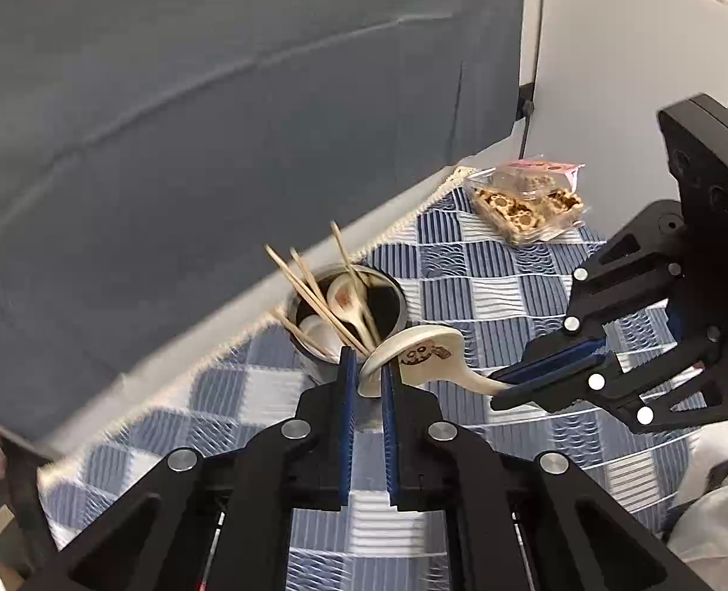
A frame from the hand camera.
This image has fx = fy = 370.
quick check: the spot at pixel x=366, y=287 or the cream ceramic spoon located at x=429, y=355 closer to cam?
the cream ceramic spoon located at x=429, y=355
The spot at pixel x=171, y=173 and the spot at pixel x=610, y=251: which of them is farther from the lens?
the spot at pixel x=171, y=173
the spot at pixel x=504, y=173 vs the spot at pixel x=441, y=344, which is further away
the spot at pixel x=504, y=173
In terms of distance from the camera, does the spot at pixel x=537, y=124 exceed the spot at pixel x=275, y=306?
yes
